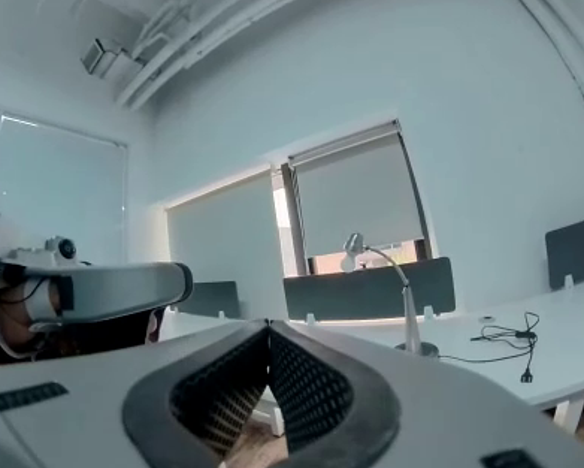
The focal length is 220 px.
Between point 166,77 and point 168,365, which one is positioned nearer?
point 168,365

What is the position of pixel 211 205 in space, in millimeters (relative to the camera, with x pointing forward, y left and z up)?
(1760, 659, 228)

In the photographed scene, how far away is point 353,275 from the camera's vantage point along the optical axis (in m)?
1.048

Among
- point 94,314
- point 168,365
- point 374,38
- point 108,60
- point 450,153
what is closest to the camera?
point 168,365

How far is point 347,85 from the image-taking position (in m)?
1.130

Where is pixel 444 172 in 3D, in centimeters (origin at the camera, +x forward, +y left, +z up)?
(93.2, -71.7, 27.3)

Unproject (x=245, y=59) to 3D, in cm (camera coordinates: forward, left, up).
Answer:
(148.0, 35.5, 139.8)

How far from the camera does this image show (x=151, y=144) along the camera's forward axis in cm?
197.9

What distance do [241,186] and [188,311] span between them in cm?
105.6

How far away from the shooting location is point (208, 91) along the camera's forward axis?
1.645 meters

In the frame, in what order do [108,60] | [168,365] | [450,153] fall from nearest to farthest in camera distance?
[168,365]
[450,153]
[108,60]

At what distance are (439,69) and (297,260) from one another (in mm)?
1400

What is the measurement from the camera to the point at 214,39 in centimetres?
128.2

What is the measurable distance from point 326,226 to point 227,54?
171.0 centimetres

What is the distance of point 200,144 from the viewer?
1.643 metres

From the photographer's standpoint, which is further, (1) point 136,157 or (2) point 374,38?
(1) point 136,157

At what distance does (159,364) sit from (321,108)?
4.569 ft

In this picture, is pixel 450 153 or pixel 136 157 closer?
pixel 450 153

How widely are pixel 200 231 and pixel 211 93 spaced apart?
3.903 feet

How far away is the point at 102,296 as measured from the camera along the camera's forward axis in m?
0.096

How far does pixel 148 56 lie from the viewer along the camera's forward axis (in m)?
1.528

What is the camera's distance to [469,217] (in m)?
0.886

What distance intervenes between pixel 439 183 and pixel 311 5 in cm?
160.1
